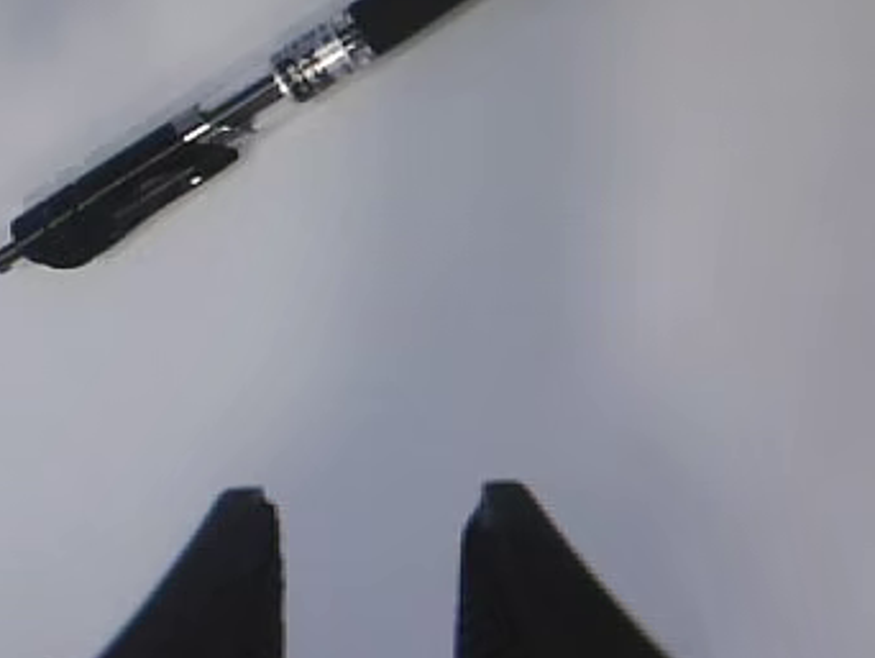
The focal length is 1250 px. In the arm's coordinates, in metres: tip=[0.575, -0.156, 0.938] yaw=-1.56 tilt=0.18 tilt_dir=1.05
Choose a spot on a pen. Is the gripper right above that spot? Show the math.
Pen: pixel (90, 216)
Where the gripper would land: (457, 152)
Gap right in the picture ≈ -0.074 m
Gap up in the picture ≈ -0.012 m
Picture right, in the arm's axes = (cos(yaw), sin(yaw)) = (cos(-1.56), sin(-1.56)) = (0.011, -1.000)
Picture up, in the arm's axes = (-sin(yaw), cos(yaw)) = (1.000, 0.011)
Move = gap right × picture right + gap up × picture up = -0.074 × (0.011, -1.000) + (-0.012) × (1.000, 0.011) = (-0.013, 0.074) m
Target = tip + move = (0.575, -0.156) + (-0.013, 0.074) = (0.562, -0.082) m
Distance to move = √((-0.013)² + 0.074²) = 0.075 m
Lined up (within 0.02 m)? 0.075 ≥ 0.02, so no
